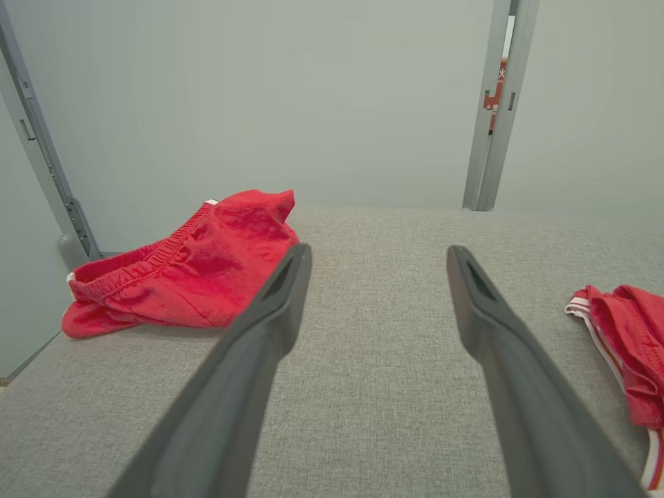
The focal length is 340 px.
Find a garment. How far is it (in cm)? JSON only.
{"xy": [185, 282], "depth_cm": 27.7}
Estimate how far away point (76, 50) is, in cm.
65.3
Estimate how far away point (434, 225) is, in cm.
43.1
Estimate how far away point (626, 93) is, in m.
0.663
